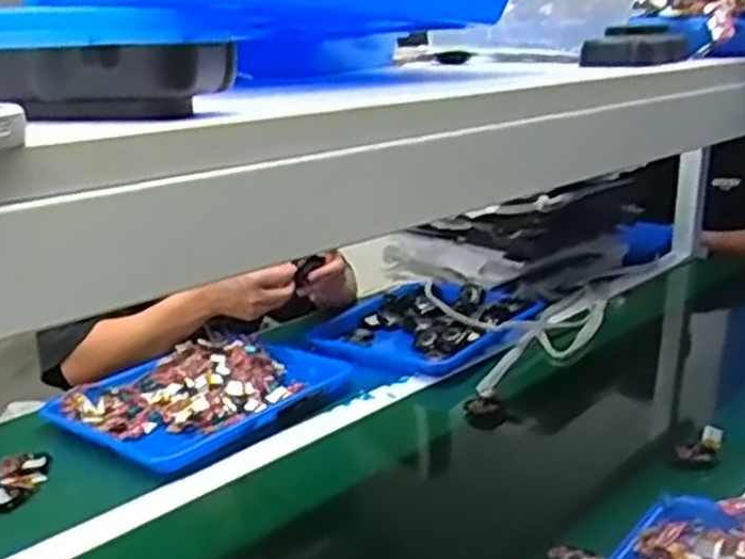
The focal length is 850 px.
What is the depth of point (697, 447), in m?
0.93
